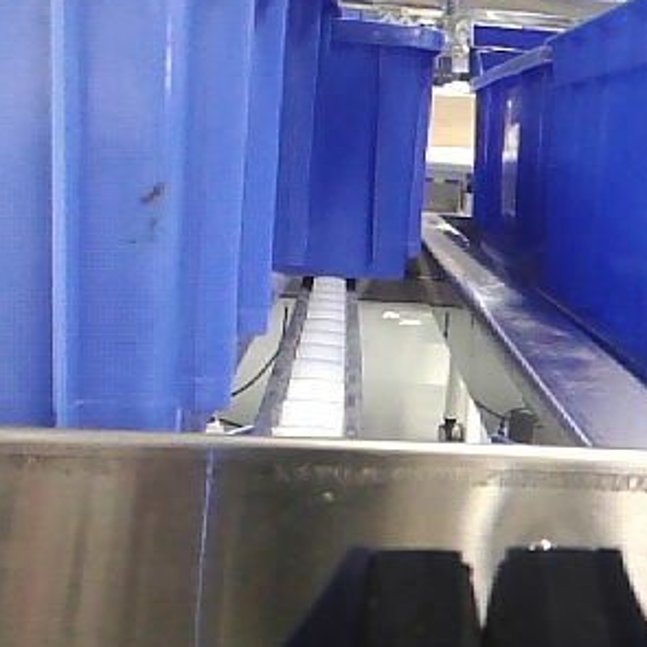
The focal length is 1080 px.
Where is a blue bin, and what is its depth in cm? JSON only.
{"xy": [347, 224], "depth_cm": 81.4}
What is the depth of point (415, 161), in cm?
82.1
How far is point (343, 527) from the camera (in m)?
0.25
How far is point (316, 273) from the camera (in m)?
0.82
